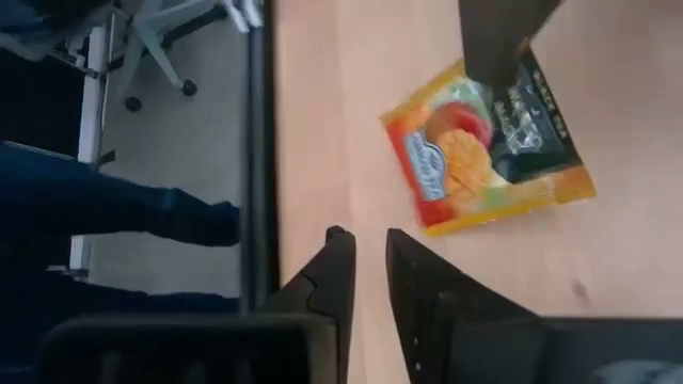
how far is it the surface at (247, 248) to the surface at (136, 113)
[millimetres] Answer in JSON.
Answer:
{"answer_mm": 1886}
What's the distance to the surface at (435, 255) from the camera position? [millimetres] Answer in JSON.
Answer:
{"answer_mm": 84}
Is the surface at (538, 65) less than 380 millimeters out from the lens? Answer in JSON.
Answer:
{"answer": true}
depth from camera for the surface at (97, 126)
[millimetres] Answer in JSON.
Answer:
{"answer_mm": 1872}
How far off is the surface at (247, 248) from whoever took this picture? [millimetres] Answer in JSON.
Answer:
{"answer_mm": 212}
